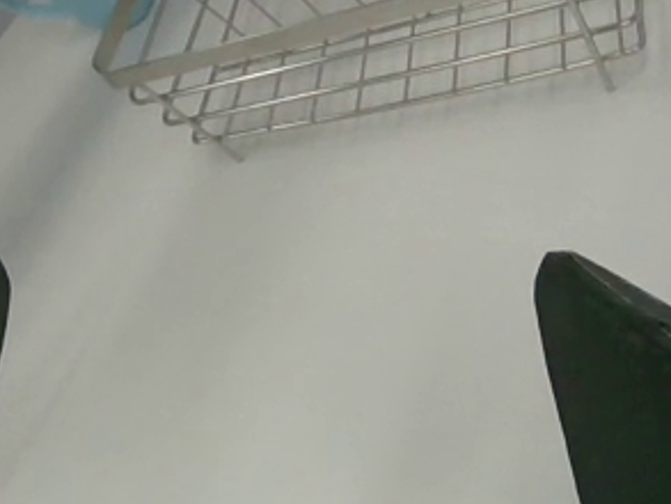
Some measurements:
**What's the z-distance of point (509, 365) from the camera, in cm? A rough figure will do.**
Roughly 41 centimeters.

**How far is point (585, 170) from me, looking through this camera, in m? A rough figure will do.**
Roughly 0.45 meters.

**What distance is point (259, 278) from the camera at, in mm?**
Roughly 512 millimeters.

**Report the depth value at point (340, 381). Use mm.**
Roughly 451 millimeters.

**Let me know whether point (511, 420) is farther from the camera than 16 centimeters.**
Yes.

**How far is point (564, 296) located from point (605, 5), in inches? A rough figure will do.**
Roughly 16 inches.

